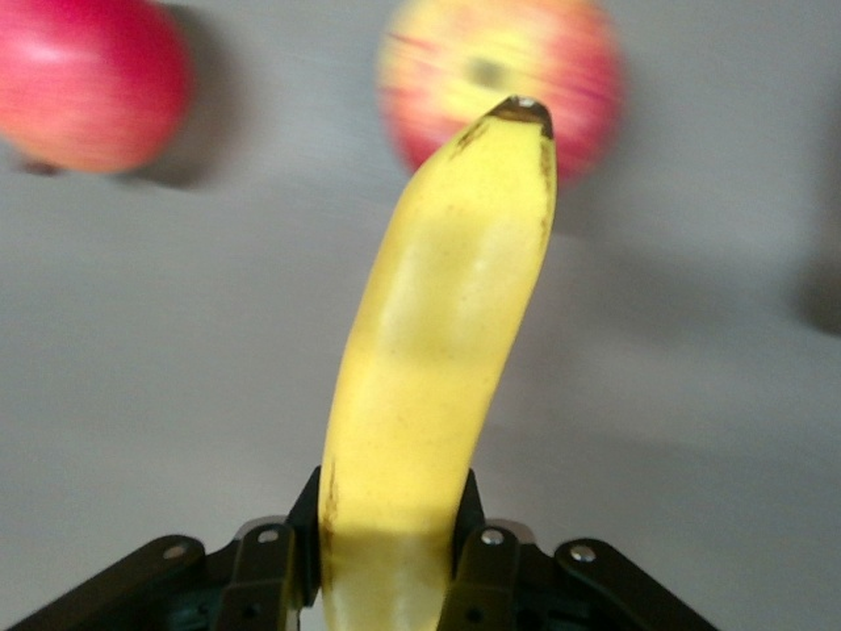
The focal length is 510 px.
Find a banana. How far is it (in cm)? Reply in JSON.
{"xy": [460, 259], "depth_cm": 11.1}
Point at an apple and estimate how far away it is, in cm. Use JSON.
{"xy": [454, 55], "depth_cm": 14.3}
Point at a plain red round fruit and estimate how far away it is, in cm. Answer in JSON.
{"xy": [95, 71], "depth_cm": 17.6}
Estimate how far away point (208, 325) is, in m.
0.25
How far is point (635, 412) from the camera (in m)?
0.21
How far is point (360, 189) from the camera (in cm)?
22.2
